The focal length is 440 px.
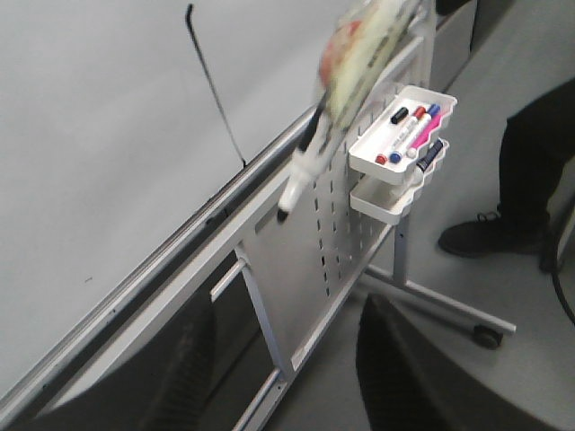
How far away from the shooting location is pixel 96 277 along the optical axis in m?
0.316

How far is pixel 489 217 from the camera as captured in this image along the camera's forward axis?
4.533 ft

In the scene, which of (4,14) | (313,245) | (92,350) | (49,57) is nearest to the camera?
(4,14)

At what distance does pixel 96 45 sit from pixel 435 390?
10.30 inches

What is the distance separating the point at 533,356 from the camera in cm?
110.7

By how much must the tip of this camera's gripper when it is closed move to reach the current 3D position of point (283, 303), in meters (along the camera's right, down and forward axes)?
(-0.006, 0.114, 0.497)

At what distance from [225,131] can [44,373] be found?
0.221 m

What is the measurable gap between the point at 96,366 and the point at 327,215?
0.374 meters

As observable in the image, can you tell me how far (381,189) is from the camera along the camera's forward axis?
693mm

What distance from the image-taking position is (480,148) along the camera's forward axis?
167.0 cm

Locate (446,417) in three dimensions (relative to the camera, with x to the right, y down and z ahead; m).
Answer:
(0.023, 0.032, 0.064)

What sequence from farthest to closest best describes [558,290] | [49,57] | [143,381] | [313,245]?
1. [558,290]
2. [313,245]
3. [49,57]
4. [143,381]

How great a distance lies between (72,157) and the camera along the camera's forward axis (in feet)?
0.889

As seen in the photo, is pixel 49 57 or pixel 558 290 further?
pixel 558 290

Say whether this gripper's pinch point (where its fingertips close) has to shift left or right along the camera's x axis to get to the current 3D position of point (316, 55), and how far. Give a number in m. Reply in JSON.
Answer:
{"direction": "right", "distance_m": 0.030}

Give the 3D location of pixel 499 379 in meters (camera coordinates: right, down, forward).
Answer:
(0.508, 0.438, 1.077)

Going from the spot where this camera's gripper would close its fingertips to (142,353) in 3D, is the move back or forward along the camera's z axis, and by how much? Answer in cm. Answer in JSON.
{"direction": "back", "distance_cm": 3.6}

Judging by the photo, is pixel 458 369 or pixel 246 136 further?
pixel 246 136

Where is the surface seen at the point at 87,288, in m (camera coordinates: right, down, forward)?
(-0.141, 0.064, 0.313)

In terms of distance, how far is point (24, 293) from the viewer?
0.901 ft

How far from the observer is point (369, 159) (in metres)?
0.624

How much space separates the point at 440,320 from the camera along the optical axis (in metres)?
1.206

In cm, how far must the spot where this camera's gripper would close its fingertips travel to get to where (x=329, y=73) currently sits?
9.2

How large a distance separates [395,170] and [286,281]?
0.212 meters

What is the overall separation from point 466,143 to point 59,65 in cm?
167.2

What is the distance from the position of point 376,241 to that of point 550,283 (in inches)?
26.30

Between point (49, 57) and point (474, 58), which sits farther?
point (474, 58)
